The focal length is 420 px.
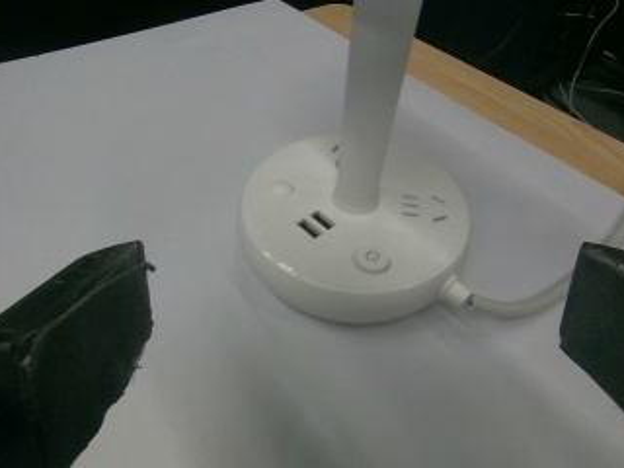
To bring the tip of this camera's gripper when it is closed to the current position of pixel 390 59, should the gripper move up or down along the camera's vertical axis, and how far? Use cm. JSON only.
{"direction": "up", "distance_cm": 7.0}

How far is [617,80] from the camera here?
1.56 metres

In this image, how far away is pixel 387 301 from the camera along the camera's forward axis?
0.18 meters

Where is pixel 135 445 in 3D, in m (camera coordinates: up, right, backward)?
(-0.081, -0.068, -0.161)

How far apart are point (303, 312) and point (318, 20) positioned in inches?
15.20

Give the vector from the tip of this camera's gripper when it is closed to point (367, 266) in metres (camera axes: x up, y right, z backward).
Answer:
(-0.005, 0.016, -0.072)

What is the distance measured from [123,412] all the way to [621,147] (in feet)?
1.29

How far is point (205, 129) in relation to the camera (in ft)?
0.99

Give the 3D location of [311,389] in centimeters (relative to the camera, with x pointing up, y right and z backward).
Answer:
(-6.5, 0.0, -17.8)

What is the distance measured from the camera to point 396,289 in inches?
7.06

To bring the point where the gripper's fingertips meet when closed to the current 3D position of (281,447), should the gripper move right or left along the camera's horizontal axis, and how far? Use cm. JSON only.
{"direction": "left", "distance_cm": 2.0}

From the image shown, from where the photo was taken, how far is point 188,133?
0.30 metres

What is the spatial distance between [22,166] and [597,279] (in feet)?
1.00

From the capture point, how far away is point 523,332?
200 mm

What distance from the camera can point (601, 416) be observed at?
0.17 meters

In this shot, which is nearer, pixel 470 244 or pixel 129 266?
pixel 129 266

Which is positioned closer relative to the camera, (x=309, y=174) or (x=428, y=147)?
(x=309, y=174)

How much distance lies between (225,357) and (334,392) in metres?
0.05

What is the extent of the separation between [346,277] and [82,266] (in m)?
0.12

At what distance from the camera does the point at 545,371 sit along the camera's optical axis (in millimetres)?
187

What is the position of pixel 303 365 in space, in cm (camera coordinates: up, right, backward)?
(-5.8, -0.4, -18.5)

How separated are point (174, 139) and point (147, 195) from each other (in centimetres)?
5.7

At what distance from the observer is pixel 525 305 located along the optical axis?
7.90 inches

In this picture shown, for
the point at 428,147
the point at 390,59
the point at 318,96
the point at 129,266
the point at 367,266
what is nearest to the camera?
the point at 129,266

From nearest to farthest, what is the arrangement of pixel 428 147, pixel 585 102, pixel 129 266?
pixel 129 266 < pixel 428 147 < pixel 585 102

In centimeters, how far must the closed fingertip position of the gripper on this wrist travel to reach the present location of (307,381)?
8.8

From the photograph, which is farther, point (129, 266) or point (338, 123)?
point (338, 123)
